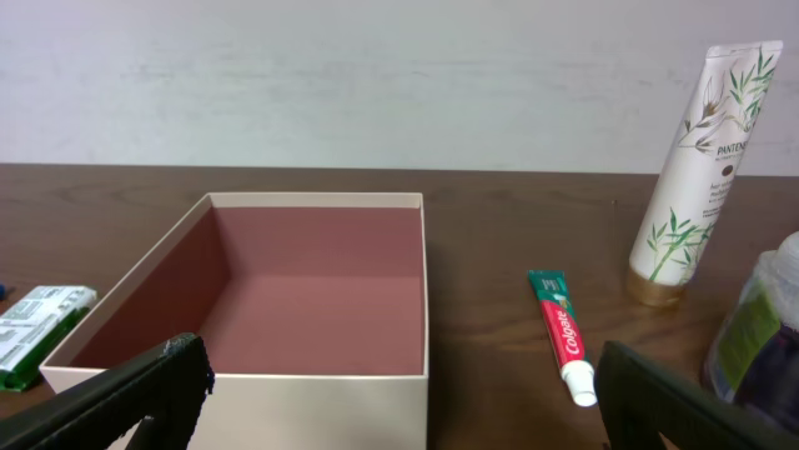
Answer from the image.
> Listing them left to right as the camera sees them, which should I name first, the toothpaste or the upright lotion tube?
The toothpaste
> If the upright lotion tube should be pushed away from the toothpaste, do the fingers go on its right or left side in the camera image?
Left
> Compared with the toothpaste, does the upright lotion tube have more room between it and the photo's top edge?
No
